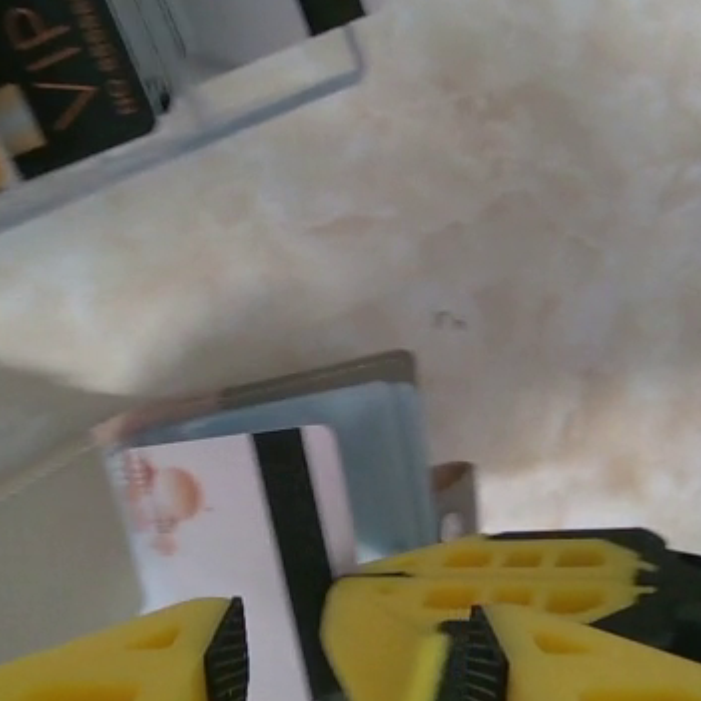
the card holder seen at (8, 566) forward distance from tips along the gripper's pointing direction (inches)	1.8
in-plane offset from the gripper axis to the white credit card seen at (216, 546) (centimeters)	left 3.2, down 4.4
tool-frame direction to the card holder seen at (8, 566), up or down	down
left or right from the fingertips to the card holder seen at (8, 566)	left
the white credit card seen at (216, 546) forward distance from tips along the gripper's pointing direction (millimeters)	69
